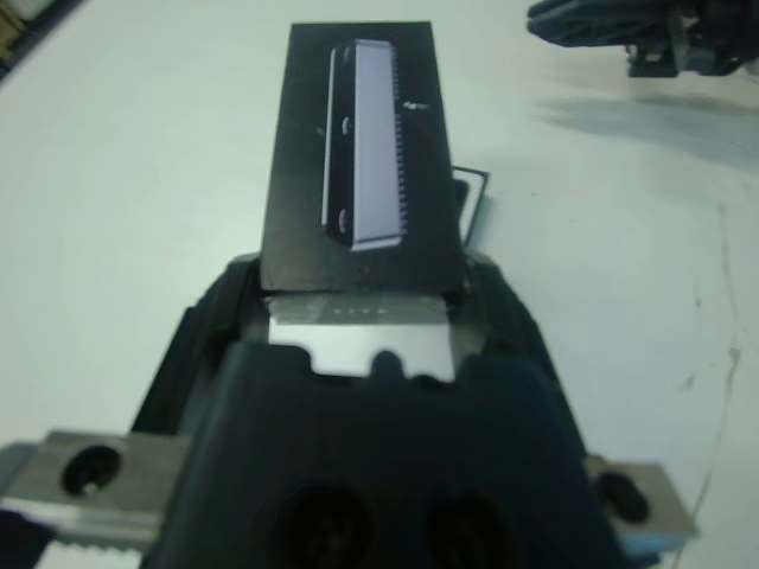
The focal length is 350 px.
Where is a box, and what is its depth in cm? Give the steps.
Position in the image: (362, 216)
Opposite edges: (274, 158), (448, 158)
Apparent size = 448 - 274 = 174 px
Real size ≈ 5.3 cm
Distance = focal length × real size / apparent size = 350 × 5.3 / 174 = 10.7 cm
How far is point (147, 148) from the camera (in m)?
0.33
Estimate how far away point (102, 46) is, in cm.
41.5
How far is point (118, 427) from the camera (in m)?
0.23
